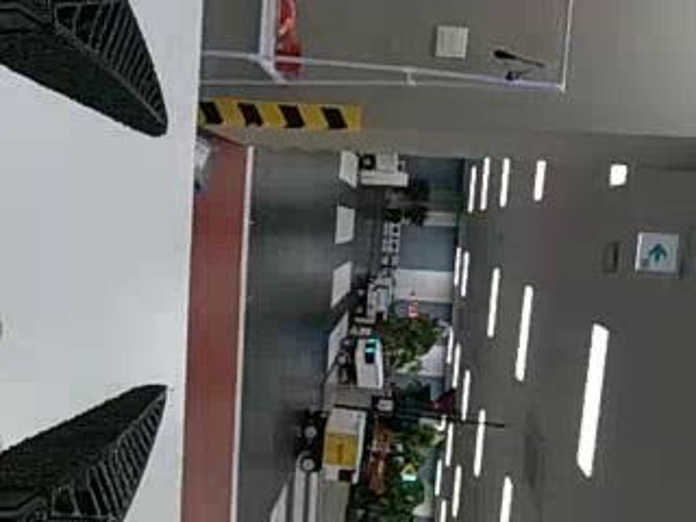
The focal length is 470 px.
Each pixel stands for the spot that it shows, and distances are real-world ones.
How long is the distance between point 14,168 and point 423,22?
2010mm

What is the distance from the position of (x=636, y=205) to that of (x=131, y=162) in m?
3.859

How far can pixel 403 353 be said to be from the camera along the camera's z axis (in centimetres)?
959.2

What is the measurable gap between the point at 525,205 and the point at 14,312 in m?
7.277

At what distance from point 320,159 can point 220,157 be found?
9.356ft

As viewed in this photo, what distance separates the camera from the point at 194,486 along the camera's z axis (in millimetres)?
2586

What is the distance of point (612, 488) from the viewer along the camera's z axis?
3496 millimetres

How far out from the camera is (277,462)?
4332mm

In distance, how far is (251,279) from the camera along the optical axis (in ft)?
10.790

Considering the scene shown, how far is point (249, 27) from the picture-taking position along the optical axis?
6.748ft

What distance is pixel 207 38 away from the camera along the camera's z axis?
2.086 metres

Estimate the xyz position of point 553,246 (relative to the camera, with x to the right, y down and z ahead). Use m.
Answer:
(2.419, -0.168, 5.482)

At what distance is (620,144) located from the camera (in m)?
2.077

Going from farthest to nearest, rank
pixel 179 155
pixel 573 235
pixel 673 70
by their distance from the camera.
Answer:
1. pixel 573 235
2. pixel 673 70
3. pixel 179 155

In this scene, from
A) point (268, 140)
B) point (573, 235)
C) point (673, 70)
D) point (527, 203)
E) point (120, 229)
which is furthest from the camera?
point (527, 203)

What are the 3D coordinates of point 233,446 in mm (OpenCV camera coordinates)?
(-763, 1246, 3165)

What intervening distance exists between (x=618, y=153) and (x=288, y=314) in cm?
300.8

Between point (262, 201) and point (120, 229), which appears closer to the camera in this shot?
point (120, 229)

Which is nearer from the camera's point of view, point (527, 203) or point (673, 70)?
point (673, 70)

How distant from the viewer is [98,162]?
0.374 m

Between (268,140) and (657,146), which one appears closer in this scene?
(657,146)

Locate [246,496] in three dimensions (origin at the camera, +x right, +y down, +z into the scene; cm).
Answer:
(-75.7, 176.9, 353.3)

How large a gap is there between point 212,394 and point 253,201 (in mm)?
1277
